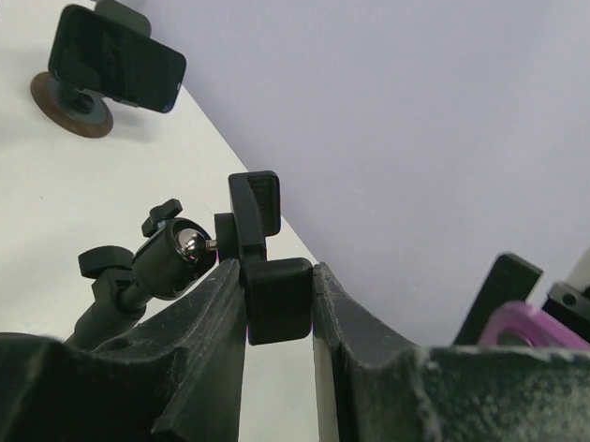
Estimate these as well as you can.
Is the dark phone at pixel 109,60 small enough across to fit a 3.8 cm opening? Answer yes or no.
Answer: No
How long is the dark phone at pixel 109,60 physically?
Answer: 14 cm
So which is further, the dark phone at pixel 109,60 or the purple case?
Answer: The dark phone
